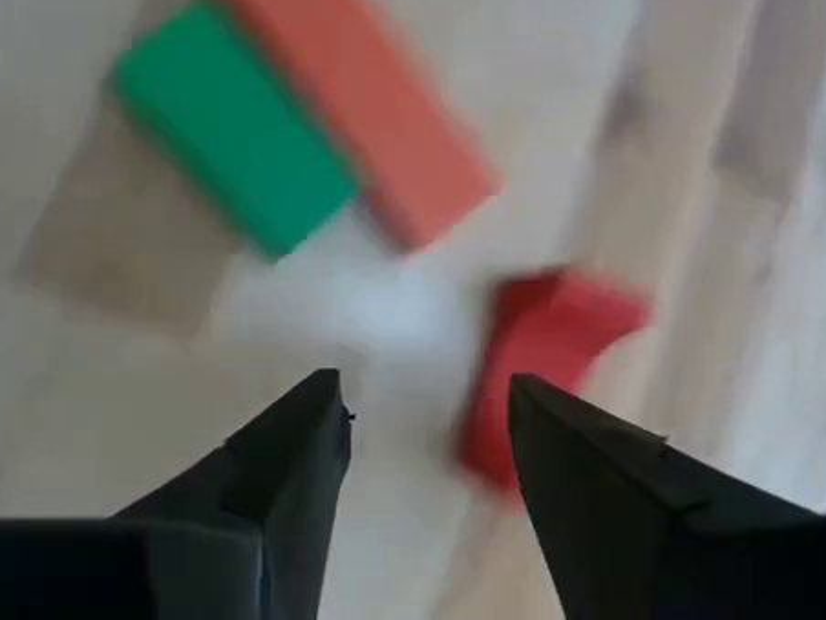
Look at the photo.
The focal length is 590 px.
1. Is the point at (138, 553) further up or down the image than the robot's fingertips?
down
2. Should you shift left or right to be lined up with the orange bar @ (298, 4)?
left
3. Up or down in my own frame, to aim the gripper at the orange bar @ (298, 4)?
up
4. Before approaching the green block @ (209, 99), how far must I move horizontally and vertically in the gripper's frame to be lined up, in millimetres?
51 millimetres to the left, 49 millimetres up
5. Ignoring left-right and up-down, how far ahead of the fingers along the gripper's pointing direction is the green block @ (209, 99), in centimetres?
5.5 centimetres
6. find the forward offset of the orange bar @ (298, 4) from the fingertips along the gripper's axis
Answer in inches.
2.7 inches
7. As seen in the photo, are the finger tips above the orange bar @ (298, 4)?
no
